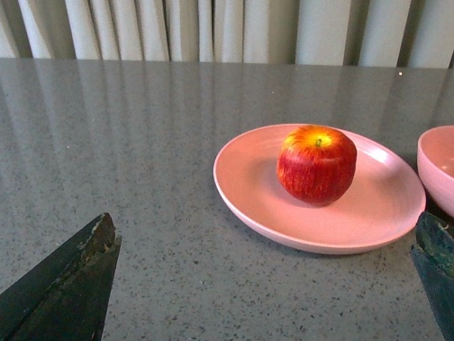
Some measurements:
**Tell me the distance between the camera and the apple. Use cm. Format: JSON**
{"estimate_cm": 30.0}

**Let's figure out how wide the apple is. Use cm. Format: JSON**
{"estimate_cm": 6.6}

